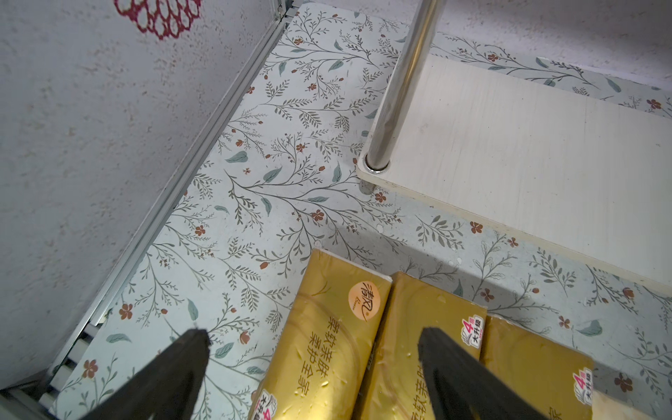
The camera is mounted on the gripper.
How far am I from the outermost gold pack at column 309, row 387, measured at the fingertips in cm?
Around 12.8 cm.
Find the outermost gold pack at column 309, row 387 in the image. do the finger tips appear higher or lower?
Higher.
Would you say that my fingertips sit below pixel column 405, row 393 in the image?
No.
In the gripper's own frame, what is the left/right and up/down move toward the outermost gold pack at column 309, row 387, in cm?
0.8 cm to the left, 11.9 cm down.
